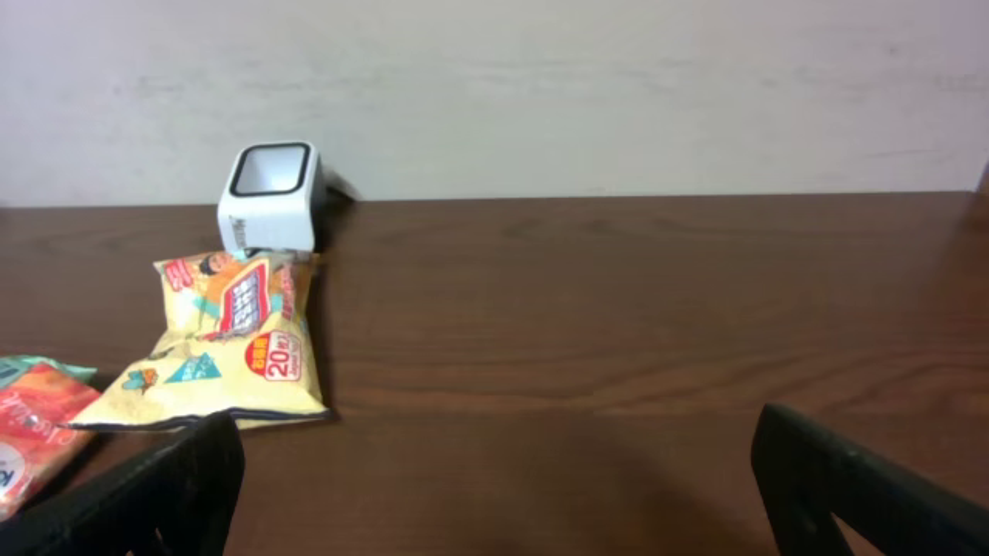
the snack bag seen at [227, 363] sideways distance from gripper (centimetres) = 16 to the left
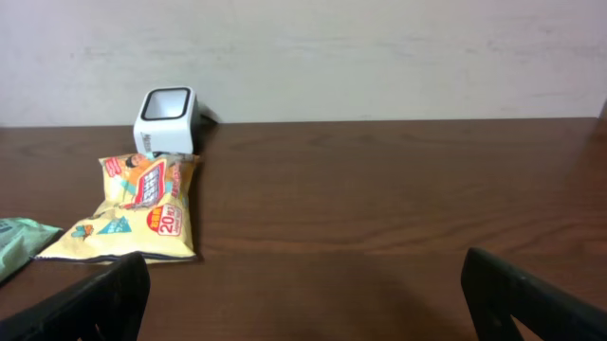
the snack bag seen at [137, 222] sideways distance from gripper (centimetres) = 16 to the left
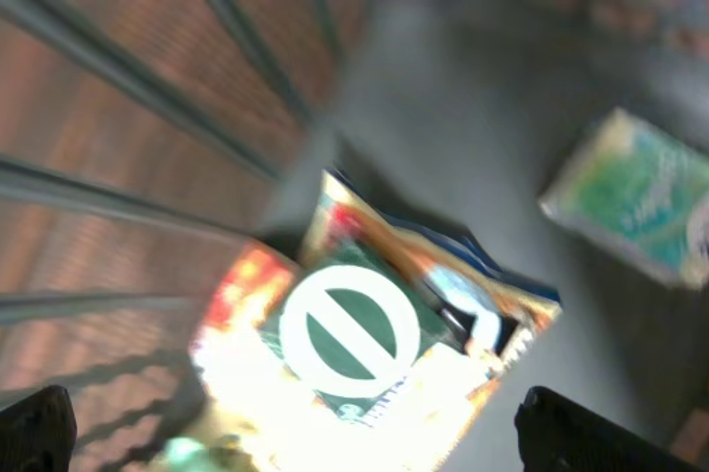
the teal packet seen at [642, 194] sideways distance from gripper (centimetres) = 16 to the right
